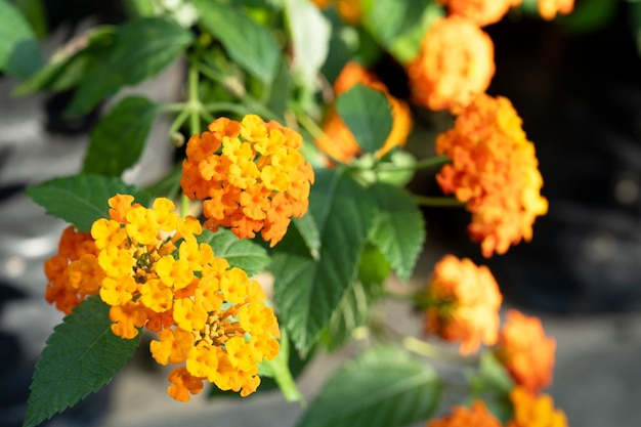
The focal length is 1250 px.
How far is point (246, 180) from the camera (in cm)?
25.9
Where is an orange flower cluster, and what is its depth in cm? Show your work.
Location: (175, 295)
Edges: (93, 223), (259, 379)
Apparent size = √((259 − 93)² + (379 − 223)²) = 228 px
Actual size ≈ 4.6 cm
Depth = focal length × actual size / apparent size = 1250 × 4.6 / 228 = 25.2 cm
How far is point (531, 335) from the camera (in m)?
0.419
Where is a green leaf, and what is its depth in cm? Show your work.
Location: (335, 257)
Edges: (294, 343), (349, 177)
Apparent size = √((349 − 294)² + (343 − 177)²) = 175 px
Actual size ≈ 4.4 cm
Depth = focal length × actual size / apparent size = 1250 × 4.4 / 175 = 31.4 cm
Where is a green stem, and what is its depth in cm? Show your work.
Location: (437, 201)
Edges: (414, 199), (464, 204)
Apparent size = √((464 − 414)² + (204 − 199)²) = 50 px
Actual size ≈ 1.4 cm
Depth = focal length × actual size / apparent size = 1250 × 1.4 / 50 = 35.0 cm
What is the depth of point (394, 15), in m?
0.405
